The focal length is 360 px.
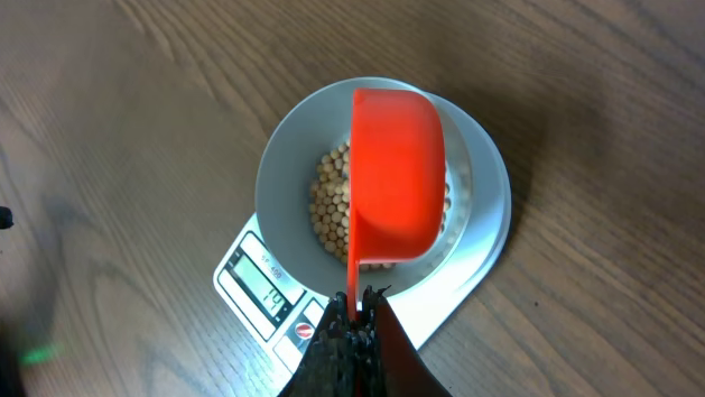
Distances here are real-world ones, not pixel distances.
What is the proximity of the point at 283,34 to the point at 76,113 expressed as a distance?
0.884ft

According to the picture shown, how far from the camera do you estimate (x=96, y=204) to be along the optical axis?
0.374m

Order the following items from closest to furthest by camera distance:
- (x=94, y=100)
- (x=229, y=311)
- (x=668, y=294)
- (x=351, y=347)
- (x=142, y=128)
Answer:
(x=351, y=347) < (x=668, y=294) < (x=229, y=311) < (x=142, y=128) < (x=94, y=100)

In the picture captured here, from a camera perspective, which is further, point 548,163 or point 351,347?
point 548,163

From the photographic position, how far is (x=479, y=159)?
0.212 metres

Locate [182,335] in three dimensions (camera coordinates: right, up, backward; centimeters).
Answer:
(-14.9, -12.0, -31.5)

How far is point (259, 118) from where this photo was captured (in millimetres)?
318

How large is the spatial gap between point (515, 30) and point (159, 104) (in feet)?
1.073

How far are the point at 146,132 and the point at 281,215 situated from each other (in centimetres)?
23.3

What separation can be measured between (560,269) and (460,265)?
0.069 m

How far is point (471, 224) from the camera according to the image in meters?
0.209

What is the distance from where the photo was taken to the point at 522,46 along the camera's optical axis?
0.826 feet

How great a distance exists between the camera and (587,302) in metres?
0.219

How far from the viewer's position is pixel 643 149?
0.220 m

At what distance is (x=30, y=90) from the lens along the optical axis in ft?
1.448

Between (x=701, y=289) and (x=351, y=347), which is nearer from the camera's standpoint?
(x=351, y=347)

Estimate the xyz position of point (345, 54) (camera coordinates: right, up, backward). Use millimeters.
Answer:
(-6, 118, -298)
